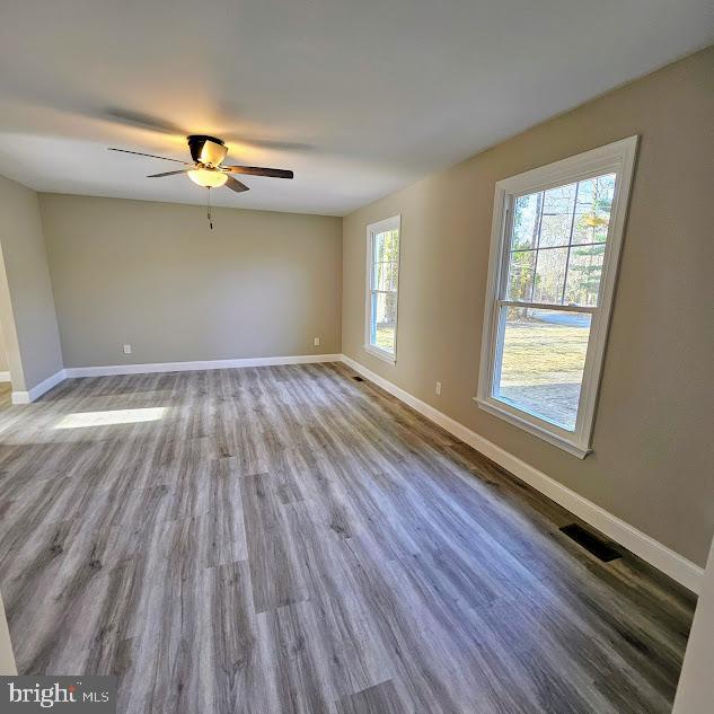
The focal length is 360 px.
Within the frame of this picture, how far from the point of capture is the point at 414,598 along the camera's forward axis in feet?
5.40

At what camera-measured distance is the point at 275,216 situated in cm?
559

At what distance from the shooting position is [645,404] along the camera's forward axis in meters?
1.88

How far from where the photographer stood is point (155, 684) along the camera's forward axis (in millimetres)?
1270

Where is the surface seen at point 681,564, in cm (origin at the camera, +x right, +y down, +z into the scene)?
(155, 99, 174)

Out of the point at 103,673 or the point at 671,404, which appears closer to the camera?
the point at 103,673

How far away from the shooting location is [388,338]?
4.81 m

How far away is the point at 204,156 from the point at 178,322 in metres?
3.31

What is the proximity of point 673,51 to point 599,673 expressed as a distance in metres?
2.58

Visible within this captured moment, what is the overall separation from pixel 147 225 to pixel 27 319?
6.13 feet

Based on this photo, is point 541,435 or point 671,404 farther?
point 541,435

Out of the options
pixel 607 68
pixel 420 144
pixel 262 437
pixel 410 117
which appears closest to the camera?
pixel 607 68

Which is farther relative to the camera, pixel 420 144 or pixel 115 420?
pixel 115 420

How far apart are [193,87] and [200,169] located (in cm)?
78

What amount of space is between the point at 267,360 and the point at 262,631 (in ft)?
15.4

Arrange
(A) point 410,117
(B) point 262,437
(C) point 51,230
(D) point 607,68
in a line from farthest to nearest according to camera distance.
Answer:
(C) point 51,230 > (B) point 262,437 > (A) point 410,117 > (D) point 607,68

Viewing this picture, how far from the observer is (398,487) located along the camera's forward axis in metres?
2.54

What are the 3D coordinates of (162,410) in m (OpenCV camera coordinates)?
(-2.10, 0.57, 3.93)

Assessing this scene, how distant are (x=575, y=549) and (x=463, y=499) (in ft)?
2.18

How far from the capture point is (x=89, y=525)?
6.89 feet

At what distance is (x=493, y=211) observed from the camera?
2.80m

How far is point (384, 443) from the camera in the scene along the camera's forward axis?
10.5 ft

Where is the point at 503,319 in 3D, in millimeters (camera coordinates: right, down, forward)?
(1139, -289, 2824)
